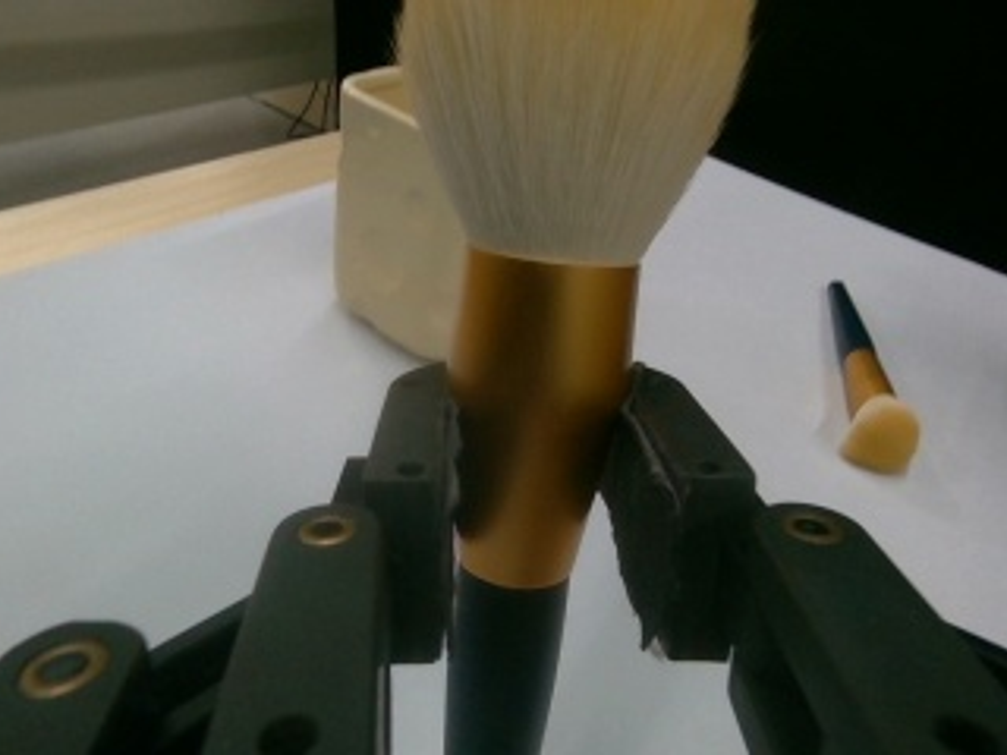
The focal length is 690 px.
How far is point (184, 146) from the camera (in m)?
1.786
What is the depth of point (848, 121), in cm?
79.4
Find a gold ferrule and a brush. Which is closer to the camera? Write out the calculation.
Gold ferrule: pixel (542, 350), depth ≈ 8.0 cm
Brush: pixel (879, 441), depth ≈ 30.6 cm
Compare the depths: 8.0 < 30.6
Closer to the camera: gold ferrule
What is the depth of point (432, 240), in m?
0.272
